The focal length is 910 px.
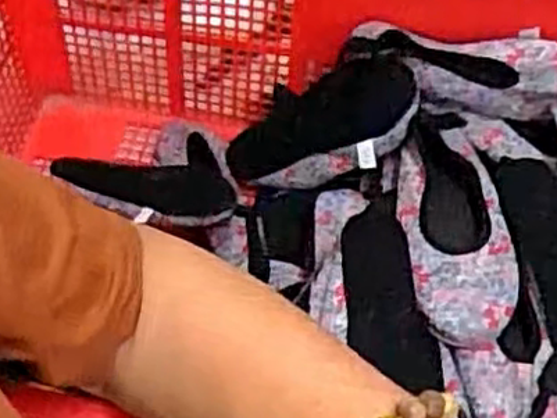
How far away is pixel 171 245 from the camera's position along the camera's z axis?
1.295 ft

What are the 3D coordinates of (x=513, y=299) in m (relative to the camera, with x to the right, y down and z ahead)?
(0.227, 0.088, 0.899)

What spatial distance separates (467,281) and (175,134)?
40.7cm

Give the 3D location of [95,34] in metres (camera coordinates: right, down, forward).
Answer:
(-0.227, -0.216, 1.109)

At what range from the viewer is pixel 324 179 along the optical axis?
3.465 feet

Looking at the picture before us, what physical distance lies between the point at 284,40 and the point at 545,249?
37.8 cm

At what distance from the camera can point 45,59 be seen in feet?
3.739

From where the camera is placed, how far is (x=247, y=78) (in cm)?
112.5

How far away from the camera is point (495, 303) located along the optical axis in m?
0.897

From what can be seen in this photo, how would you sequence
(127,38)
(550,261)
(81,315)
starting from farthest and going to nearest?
1. (127,38)
2. (550,261)
3. (81,315)

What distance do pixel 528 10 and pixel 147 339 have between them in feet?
2.414

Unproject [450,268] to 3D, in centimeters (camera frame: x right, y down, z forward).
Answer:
(16.9, 5.9, 90.9)

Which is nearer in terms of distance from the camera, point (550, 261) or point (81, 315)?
point (81, 315)

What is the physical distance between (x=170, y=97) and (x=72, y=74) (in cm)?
12.8

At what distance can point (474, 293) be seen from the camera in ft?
2.961

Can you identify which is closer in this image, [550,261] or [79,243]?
[79,243]

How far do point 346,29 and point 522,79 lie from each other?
204 millimetres

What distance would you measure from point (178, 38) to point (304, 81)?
16.3 centimetres

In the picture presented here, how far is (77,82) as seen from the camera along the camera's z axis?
3.804 feet

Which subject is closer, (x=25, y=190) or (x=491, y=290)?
(x=25, y=190)

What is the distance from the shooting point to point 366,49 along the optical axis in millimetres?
973

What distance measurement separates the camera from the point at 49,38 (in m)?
1.120

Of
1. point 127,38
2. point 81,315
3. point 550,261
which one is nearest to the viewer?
point 81,315
